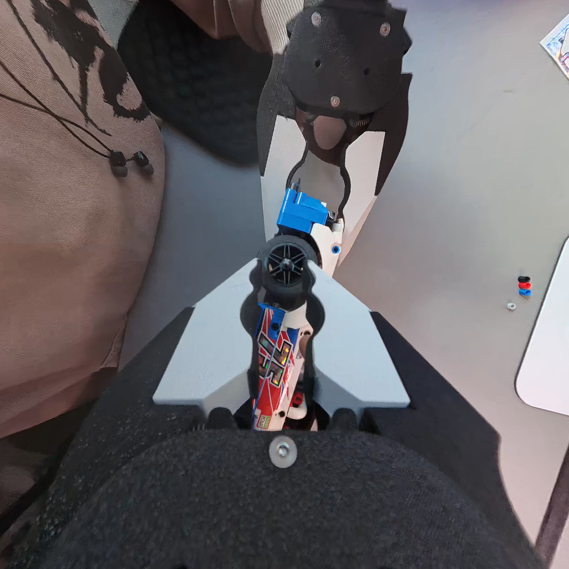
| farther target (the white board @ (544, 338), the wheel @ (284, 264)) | The white board |
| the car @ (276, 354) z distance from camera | 0.17 meters |
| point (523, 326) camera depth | 0.29 meters |
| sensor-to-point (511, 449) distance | 0.31 meters |
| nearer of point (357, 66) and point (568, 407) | Point (357, 66) |
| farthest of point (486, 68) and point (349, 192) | Point (486, 68) |
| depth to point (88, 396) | 0.29 meters |
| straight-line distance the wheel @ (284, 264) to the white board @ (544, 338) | 0.36 meters |
